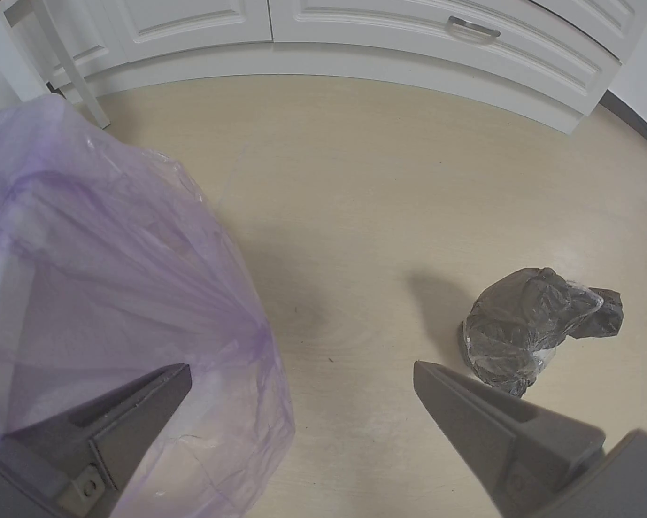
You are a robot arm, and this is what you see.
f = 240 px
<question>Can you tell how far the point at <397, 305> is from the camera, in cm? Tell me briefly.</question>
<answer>The point at <397, 305> lies at roughly 27.5 cm from the camera.</answer>
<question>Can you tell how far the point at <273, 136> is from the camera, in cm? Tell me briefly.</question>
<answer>The point at <273, 136> lies at roughly 38.2 cm from the camera.</answer>
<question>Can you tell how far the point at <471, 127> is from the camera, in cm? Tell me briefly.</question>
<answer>The point at <471, 127> lies at roughly 42.0 cm from the camera.</answer>
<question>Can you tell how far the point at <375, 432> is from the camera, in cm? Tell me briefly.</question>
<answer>The point at <375, 432> lies at roughly 21.9 cm from the camera.</answer>
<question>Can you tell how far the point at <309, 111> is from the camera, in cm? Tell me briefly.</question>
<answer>The point at <309, 111> lies at roughly 41.5 cm from the camera.</answer>
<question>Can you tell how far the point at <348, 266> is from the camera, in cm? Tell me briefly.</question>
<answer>The point at <348, 266> lies at roughly 29.2 cm from the camera.</answer>
